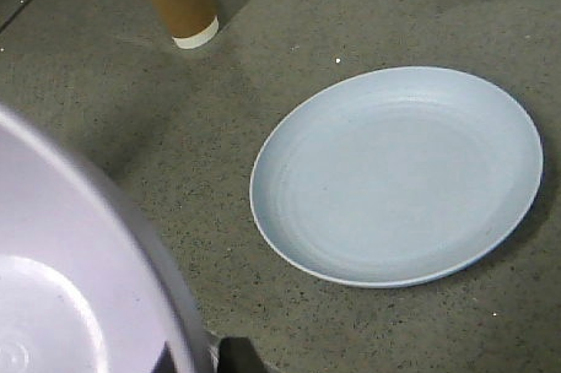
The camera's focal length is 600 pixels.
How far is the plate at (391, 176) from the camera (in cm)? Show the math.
Actual span: about 21.8 cm
Endpoints: (252, 176), (539, 176)
Span in the image = 539 - 252 = 287 px
Depth = focal length * actual span / span in the image = 600 * 21.8 / 287 = 45.6 cm
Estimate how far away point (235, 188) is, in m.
0.556
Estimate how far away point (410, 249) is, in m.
0.441
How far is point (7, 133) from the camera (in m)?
0.124
